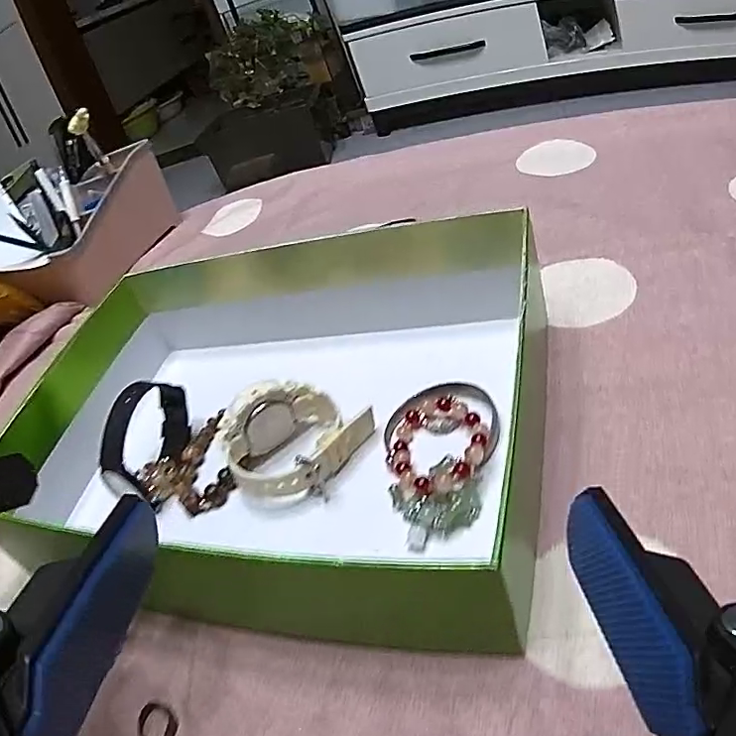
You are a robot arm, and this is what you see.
In reality, the cream watch near column 267, row 415 is 73 mm wide.
In camera coordinates, the cream watch near column 267, row 415 has a depth of 310 mm.
Going straight from the green box near column 443, row 299 to the cream watch near column 267, row 415 covers 121 mm.
